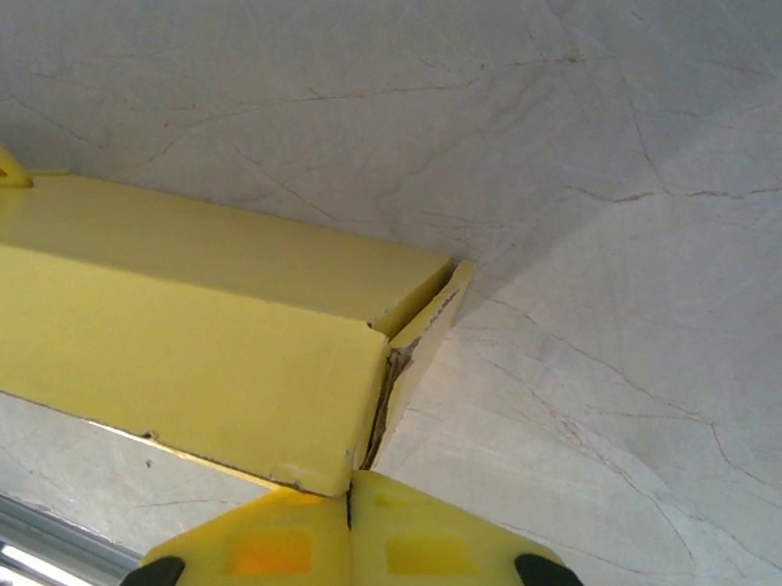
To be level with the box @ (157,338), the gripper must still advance 0.02 m.
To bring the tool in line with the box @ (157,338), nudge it left.
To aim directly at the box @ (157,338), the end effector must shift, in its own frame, up.
